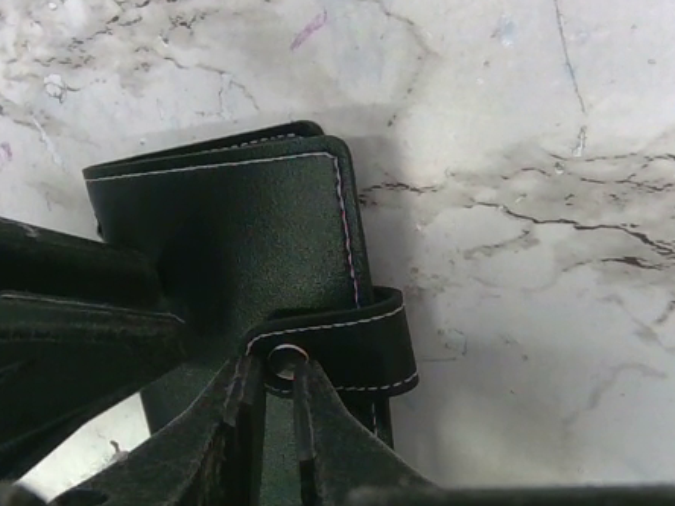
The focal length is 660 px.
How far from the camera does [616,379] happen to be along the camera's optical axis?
0.456 feet

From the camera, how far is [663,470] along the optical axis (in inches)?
5.51

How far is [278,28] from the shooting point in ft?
0.491

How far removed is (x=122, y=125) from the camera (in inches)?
6.99

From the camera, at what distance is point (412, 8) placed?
5.34 inches

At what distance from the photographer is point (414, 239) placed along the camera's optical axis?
0.150 meters

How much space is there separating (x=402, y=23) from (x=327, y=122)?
27mm

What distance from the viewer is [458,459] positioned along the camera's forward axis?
0.530 feet

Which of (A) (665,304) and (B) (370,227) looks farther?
(B) (370,227)

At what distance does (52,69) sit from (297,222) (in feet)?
0.302

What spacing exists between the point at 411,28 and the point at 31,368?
0.102 meters

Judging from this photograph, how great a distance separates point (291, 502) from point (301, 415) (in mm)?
73

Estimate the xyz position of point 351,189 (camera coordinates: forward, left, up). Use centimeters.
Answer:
(14.0, -0.3, 1.3)

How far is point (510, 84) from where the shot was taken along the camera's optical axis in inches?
5.19

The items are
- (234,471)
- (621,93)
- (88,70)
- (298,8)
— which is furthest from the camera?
(88,70)

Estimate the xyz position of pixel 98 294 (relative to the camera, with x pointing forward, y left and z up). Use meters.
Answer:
(0.158, 0.059, -0.010)

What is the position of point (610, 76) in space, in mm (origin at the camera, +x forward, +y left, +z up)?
(124, -49, 32)

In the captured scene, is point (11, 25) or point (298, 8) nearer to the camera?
point (298, 8)

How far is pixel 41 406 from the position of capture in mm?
134

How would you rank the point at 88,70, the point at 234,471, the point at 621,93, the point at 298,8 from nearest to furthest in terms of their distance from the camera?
the point at 234,471, the point at 621,93, the point at 298,8, the point at 88,70

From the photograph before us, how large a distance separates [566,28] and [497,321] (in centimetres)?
6.1

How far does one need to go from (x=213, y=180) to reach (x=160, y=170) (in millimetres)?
16

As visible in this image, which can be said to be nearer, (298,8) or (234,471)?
(234,471)
